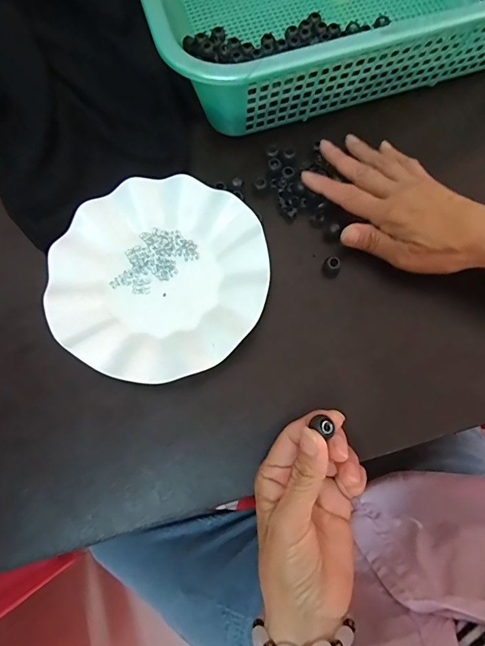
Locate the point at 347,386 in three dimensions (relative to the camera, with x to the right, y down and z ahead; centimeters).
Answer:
(9.0, 5.4, 33.3)

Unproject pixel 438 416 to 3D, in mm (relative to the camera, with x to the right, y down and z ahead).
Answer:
(160, 76, 317)

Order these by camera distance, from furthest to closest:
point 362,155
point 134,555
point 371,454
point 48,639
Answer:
1. point 48,639
2. point 134,555
3. point 362,155
4. point 371,454

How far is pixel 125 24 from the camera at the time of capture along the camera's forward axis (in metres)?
0.329

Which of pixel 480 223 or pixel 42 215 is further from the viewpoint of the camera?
pixel 42 215

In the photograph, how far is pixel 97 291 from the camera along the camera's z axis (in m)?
0.343

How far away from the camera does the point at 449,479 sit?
1.295 feet

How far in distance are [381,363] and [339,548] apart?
0.150 metres

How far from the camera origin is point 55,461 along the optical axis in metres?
0.316

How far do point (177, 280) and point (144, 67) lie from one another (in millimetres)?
191

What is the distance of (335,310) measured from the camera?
35.3 cm

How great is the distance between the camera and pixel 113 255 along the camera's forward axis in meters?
0.353

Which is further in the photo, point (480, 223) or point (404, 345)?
point (404, 345)

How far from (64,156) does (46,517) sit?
295mm

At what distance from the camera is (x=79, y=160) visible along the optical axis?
1.123 feet

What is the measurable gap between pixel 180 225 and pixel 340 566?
0.297 metres

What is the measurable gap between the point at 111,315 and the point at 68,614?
99.2 cm

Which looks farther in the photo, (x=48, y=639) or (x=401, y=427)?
(x=48, y=639)

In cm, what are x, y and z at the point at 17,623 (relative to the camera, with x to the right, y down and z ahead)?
(-49.8, 66.5, 87.7)

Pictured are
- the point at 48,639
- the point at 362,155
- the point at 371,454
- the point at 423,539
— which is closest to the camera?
the point at 371,454

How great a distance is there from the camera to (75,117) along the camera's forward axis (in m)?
0.335

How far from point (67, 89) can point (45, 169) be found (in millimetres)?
70

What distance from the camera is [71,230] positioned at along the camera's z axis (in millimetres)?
349
